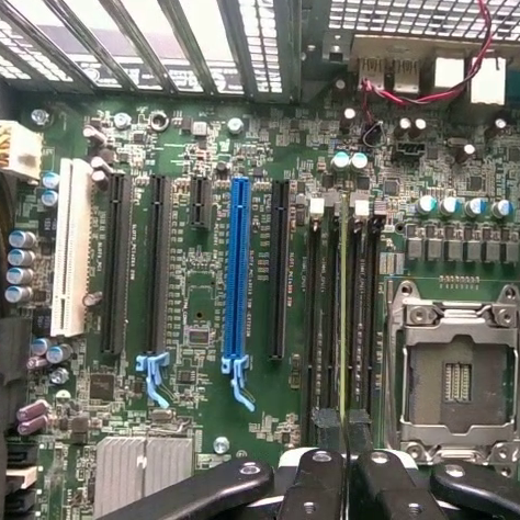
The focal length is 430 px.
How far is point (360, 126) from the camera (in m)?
0.231
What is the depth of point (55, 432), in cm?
21.7
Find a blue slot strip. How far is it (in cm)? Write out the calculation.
Position in the image: (235, 268)
Edges: (233, 178), (238, 402)
Size in pixels = sqrt((238 - 233)^2 + (402 - 178)^2) = 224 px
Real size: about 11.0 cm
Depth = focal length * real size / size in pixels = 430 * 11.0 / 224 = 21.1 cm
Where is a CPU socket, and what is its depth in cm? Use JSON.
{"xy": [455, 372], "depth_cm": 22.7}
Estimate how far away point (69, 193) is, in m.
0.210
